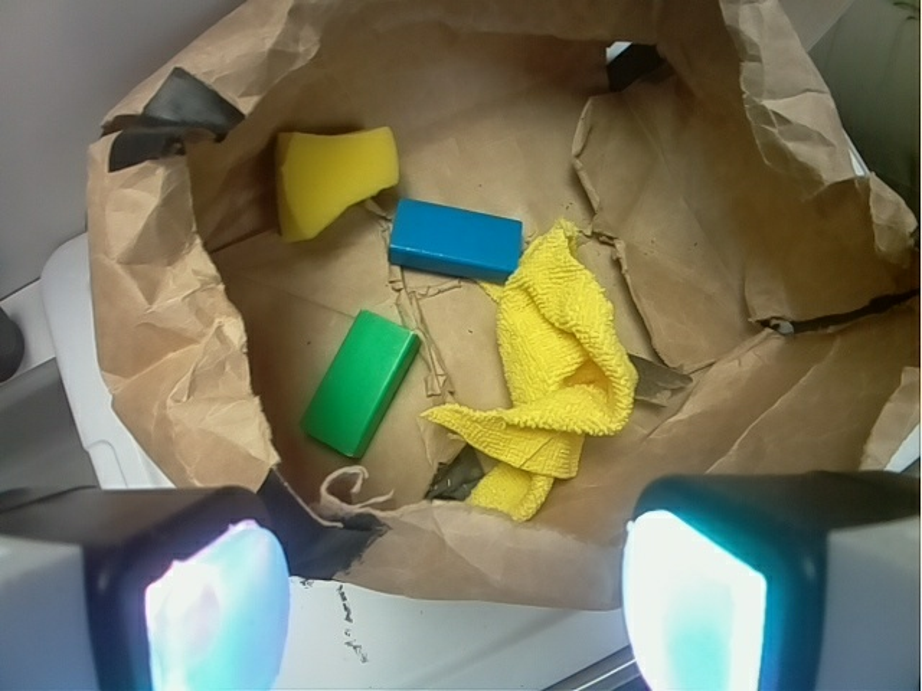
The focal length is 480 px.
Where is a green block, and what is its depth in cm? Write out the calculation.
Location: (353, 396)
Endpoints: (328, 444), (393, 322)
Size in pixels = sqrt((393 - 328)**2 + (444 - 322)**2) = 138 px
True size ~ 6.2 cm
Distance from the camera = focal length * true size / size in pixels = 480 * 6.2 / 138 = 21.6 cm
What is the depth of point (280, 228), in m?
0.235
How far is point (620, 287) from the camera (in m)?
0.238
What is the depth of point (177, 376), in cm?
12.3
